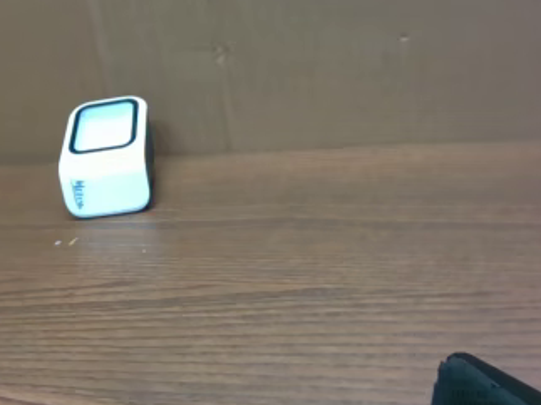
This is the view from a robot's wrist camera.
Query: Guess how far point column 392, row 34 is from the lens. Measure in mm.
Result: Around 563mm.
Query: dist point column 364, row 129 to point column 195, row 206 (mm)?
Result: I get 210mm.
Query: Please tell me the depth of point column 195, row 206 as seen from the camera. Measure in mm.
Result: About 540mm from the camera.
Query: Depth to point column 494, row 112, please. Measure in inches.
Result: 23.1in from the camera.
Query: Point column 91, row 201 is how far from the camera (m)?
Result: Approximately 0.527m.
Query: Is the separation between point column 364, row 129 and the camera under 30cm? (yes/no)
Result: No
